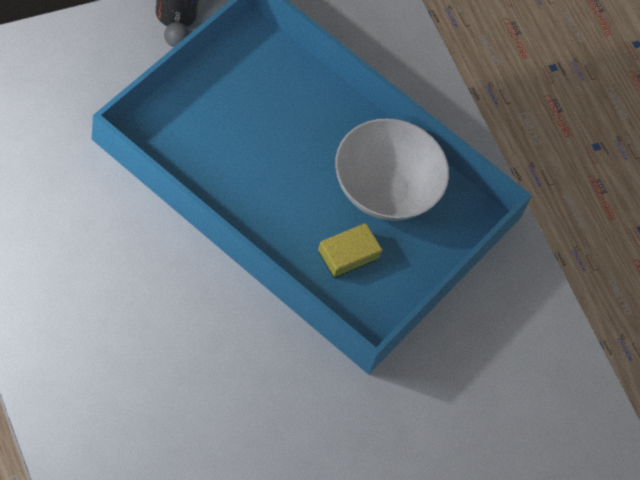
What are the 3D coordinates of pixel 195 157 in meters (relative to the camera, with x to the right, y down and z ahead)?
(-0.204, -0.135, 2.887)

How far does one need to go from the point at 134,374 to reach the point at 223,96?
1.742 feet

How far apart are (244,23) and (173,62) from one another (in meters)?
0.178

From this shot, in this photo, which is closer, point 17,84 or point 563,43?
point 17,84

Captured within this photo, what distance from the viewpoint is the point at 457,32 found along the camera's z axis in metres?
3.874

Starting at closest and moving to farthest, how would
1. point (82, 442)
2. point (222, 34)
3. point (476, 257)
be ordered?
point (82, 442), point (476, 257), point (222, 34)

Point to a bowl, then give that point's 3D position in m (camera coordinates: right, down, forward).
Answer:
[391,169], at (0.119, -0.117, 2.926)

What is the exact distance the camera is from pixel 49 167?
2.843 m

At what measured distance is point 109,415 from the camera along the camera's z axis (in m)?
2.653

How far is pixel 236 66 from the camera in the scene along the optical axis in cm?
298.4

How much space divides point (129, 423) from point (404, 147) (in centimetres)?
66.5

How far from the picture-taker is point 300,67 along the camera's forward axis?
3002 mm

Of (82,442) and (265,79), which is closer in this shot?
(82,442)

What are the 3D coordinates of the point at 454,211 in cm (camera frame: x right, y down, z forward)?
(22.2, -4.7, 290.9)

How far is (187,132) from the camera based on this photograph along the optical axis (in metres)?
2.908

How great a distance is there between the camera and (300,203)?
9.430ft

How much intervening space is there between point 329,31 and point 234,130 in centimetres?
27.1

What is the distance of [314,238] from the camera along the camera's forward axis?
2847 mm
